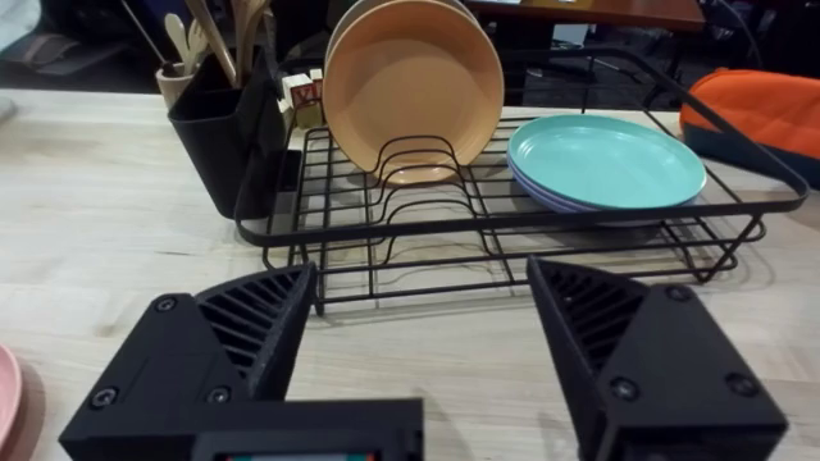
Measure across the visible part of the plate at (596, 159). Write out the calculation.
True size ≈ 17.2 cm
Edges: (509, 150), (705, 175)
Apparent size = √((705 − 509)² + (175 − 150)²) = 198 px
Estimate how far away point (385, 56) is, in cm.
45.0
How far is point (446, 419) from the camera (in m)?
0.297
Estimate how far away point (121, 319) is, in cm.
35.8
